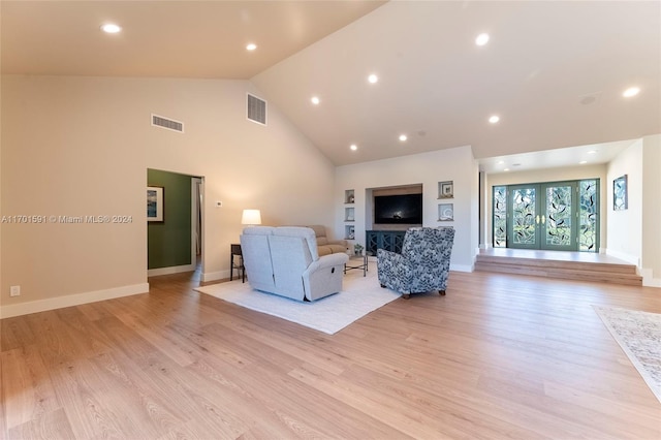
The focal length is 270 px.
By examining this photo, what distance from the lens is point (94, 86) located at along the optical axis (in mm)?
3822

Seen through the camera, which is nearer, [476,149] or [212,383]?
[212,383]

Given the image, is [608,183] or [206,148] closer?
[206,148]

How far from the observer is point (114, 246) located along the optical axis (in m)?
4.04

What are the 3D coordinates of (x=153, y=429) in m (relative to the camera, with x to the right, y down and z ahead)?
(-0.98, 1.16, 1.50)

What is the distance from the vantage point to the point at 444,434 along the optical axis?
4.80ft

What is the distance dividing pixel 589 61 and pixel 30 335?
7.62 m

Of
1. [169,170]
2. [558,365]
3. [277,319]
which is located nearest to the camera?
[558,365]

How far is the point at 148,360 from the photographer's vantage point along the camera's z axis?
2.23 m

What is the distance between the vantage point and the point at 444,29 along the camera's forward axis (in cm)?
384

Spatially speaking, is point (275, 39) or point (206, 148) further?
point (206, 148)

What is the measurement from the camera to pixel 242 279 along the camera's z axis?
5363mm

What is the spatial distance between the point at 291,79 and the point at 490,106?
12.7ft

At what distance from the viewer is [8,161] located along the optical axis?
3.22m

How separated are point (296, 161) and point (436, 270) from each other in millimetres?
4547

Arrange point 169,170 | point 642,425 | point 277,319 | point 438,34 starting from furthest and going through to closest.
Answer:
point 169,170 > point 438,34 > point 277,319 > point 642,425

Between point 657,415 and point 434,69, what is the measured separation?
470 centimetres

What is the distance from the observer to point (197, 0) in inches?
102

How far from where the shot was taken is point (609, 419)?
1.58 meters

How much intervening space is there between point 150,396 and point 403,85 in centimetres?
548

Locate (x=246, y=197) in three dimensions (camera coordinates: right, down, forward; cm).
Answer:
(-183, -48, 586)

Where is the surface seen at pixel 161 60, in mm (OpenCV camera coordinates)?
(-2315, -2188, 3707)

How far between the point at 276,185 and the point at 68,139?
365 cm
